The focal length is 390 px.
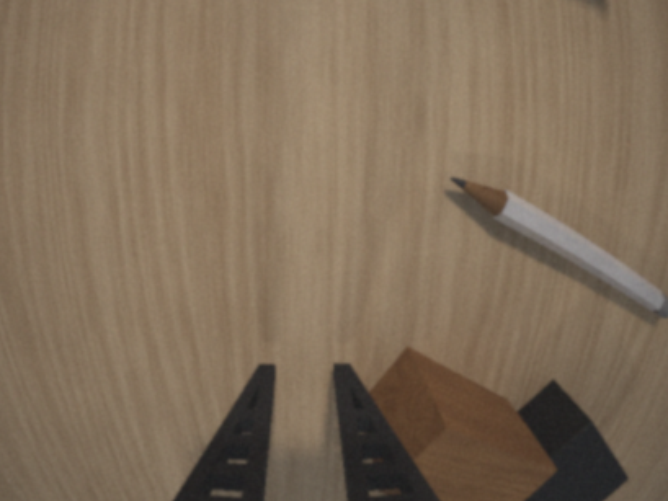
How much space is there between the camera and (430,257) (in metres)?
0.104

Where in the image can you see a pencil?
[567, 243]

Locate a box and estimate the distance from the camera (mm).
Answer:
(572, 457), 100 mm

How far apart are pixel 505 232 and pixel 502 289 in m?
0.018

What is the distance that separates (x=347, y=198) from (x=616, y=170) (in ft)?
0.295

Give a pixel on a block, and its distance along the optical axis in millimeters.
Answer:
(461, 438), 78 millimeters

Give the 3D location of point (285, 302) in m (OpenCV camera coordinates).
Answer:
(-0.013, 0.014, 0.104)

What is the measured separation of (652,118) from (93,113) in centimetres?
17.5

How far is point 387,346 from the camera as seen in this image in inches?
4.35

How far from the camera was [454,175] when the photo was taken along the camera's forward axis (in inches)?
3.85

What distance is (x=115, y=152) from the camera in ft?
0.289

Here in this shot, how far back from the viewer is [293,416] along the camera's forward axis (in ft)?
0.378

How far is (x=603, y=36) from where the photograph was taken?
0.292 ft

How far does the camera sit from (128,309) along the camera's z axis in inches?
3.96

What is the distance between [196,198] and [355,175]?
40 millimetres

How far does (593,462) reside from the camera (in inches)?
4.08

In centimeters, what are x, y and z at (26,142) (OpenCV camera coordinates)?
(-8.7, -3.1, 8.4)
